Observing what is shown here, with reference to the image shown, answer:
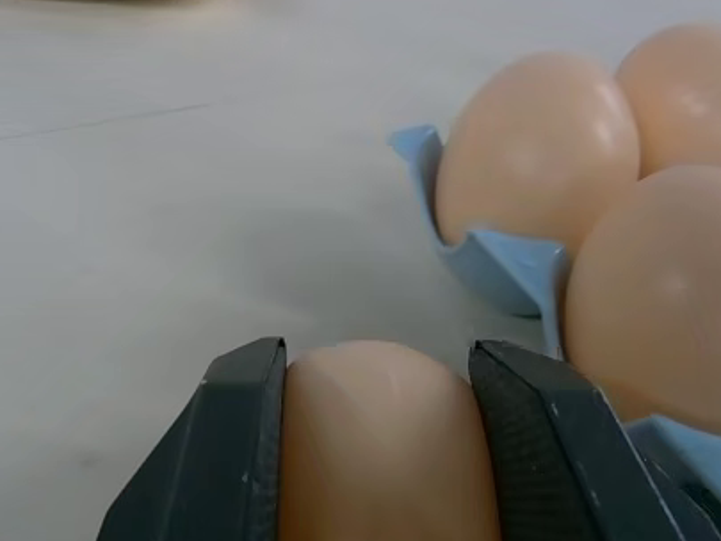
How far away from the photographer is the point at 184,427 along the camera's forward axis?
7.1 centimetres

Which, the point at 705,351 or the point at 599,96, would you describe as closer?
the point at 705,351

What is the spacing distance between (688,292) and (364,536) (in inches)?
2.19

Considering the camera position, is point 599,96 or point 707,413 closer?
point 707,413

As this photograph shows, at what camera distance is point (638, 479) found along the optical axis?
66 millimetres

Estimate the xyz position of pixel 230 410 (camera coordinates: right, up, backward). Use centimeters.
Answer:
(-1.4, -1.5, -7.3)

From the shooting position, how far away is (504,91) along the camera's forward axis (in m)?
0.145

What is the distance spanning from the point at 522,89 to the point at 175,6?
0.621 feet

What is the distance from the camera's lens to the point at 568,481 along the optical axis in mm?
66

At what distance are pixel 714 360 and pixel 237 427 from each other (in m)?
0.065

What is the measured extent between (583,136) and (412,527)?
82 millimetres

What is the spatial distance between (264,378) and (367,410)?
1.5cm

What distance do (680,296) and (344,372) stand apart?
48 millimetres

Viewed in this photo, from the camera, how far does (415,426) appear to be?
8.7 cm

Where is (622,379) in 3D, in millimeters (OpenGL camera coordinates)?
(37, -16, -101)

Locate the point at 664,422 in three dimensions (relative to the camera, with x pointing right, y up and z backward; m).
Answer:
(0.040, -0.020, -0.093)

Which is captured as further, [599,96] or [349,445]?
[599,96]

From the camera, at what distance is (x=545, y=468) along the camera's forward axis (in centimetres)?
7.2

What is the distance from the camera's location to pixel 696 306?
0.318 ft

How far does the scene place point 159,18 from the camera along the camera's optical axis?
27.4 centimetres

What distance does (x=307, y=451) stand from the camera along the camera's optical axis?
8.5cm
